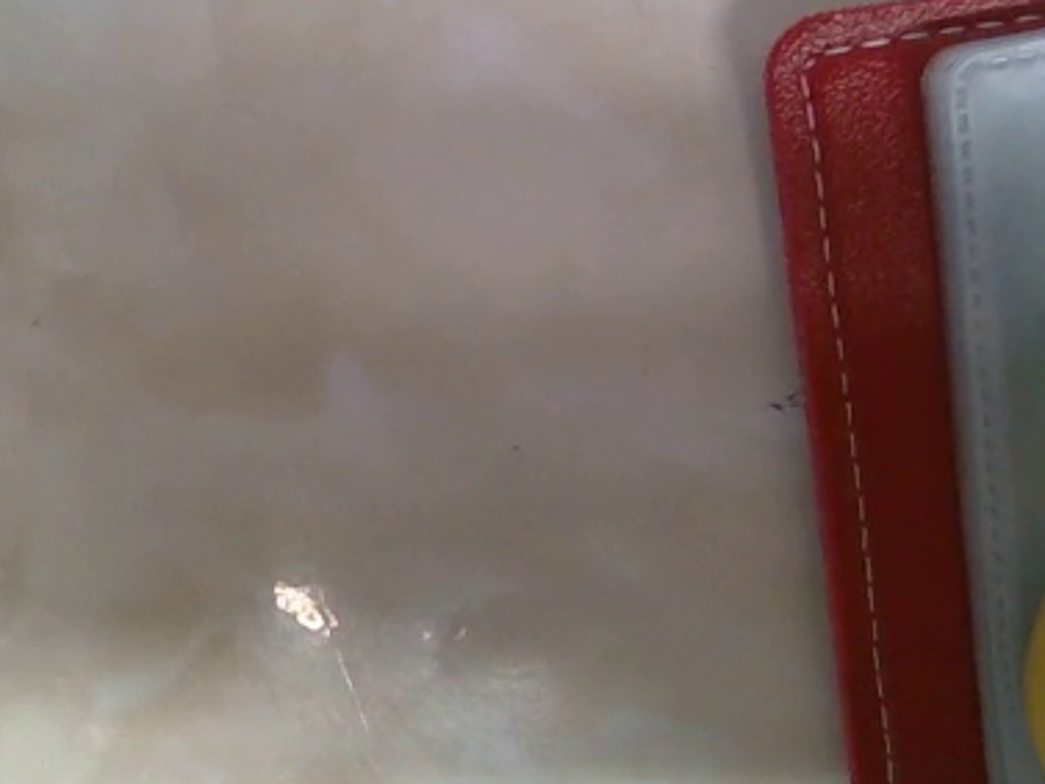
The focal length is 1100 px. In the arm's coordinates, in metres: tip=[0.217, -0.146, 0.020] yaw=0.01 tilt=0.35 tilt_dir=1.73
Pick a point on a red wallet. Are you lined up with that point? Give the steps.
Red wallet: at (844, 73)
Where the gripper would land: (494, 572)
Gap right in the image ≈ 0.030 m
Gap up in the image ≈ 0.048 m
Image right, in the arm's axes = (cos(yaw), sin(yaw)) = (cos(0.01), sin(0.01)) = (1.000, 0.010)
Image up, in the arm's axes = (-sin(yaw), cos(yaw)) = (-0.010, 1.000)
Move = gap right × image right + gap up × image up = 0.030 × (1.000, 0.010) + 0.048 × (-0.010, 1.000) = (0.030, 0.048) m
New position = tip + move = (0.217, -0.146) + (0.030, 0.048) = (0.247, -0.098) m
Distance to move = √(0.030² + 0.048²) = 0.057 m
Lined up (within 0.02 m)? 0.057 ≥ 0.02, so no
